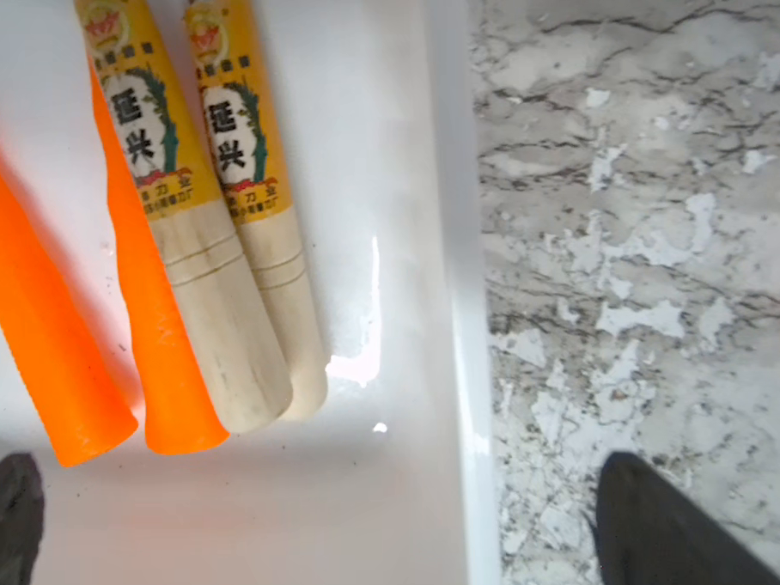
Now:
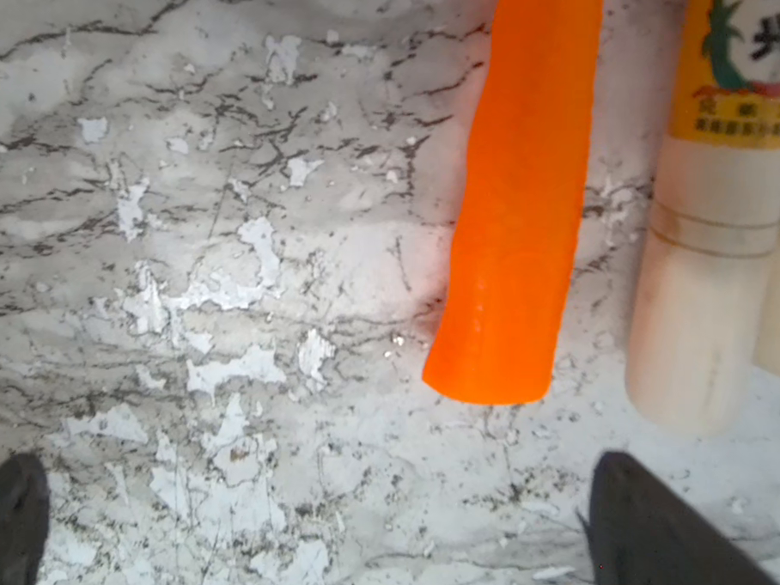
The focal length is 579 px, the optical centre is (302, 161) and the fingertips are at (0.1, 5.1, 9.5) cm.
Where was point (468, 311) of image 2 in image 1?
out of view
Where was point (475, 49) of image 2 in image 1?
out of view
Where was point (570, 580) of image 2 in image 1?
out of view
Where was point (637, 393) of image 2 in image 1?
out of view
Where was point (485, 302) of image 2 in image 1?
out of view
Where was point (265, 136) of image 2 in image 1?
[735, 128]
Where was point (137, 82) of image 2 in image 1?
[644, 68]
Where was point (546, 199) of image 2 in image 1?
out of view
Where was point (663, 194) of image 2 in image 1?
out of view
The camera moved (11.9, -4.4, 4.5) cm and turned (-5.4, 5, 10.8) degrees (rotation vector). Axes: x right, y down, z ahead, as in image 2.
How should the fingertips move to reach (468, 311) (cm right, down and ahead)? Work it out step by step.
Match in image 1: out of view, so can't triangulate
Depth by eye ≈ 13.3 cm
Right of the camera ≈ 3.8 cm
Down from the camera ≈ 3.2 cm
Offset = (right, down, depth) - fingertips = (3.8, 3.2, 13.3) - (0.1, 5.1, 9.5) = (3.7, -1.9, 3.8) cm
Between the fingers? no
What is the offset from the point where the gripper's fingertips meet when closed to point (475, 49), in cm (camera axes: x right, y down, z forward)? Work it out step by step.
Match in image 1: out of view, so can't triangulate
Depth by eye ≈ 13.2 cm
Right of the camera ≈ 3.9 cm
Down from the camera ≈ -2.4 cm
Offset = (right, down, depth) - fingertips = (3.9, -2.4, 13.2) - (0.1, 5.1, 9.5) = (3.8, -7.5, 3.7) cm
Between the fingers? no
